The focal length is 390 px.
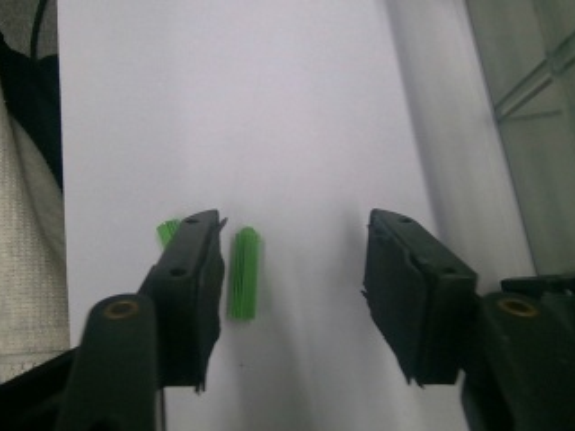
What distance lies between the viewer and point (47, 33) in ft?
2.814

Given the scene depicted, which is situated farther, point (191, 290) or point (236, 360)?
point (236, 360)

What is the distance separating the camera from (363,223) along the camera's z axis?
11.5cm

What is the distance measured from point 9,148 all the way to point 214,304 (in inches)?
4.78

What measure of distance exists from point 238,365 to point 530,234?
0.293 ft

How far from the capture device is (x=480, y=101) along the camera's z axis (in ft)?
0.395

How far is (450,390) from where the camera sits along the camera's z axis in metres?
0.108

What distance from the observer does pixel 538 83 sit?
0.326 feet

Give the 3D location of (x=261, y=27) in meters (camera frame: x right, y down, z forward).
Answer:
(-0.009, -0.061, 0.126)

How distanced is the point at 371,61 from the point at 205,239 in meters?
0.080

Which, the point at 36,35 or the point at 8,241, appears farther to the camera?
the point at 36,35

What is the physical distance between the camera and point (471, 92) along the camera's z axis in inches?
4.76

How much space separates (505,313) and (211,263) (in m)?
0.053

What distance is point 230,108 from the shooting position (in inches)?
4.79

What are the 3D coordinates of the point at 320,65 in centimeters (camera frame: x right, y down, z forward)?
(1.0, -4.7, 12.3)

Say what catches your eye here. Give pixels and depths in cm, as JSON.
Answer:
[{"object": "small ribbed green plastic plug", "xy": [243, 272], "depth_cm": 10.9}]

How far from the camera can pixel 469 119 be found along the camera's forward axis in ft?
0.393

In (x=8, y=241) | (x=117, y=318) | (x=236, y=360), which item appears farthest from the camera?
(x=8, y=241)
